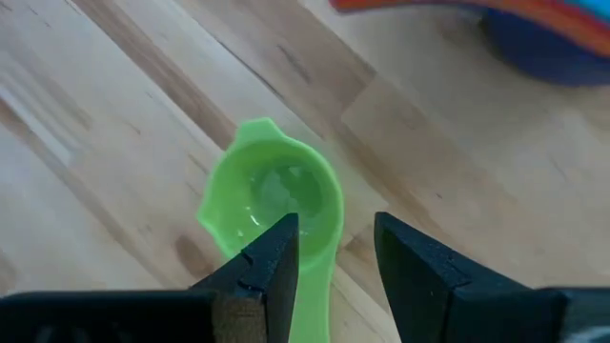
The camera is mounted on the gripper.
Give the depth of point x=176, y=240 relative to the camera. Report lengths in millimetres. Looks like 195 millimetres.
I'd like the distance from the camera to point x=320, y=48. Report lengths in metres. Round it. Roughly 0.16 metres.
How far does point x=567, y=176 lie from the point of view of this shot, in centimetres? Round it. Approximately 14 centimetres.
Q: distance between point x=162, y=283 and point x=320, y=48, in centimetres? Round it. Just about 18 centimetres.
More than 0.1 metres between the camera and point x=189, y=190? yes
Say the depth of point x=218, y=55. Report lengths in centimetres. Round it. The depth is 17 centimetres.
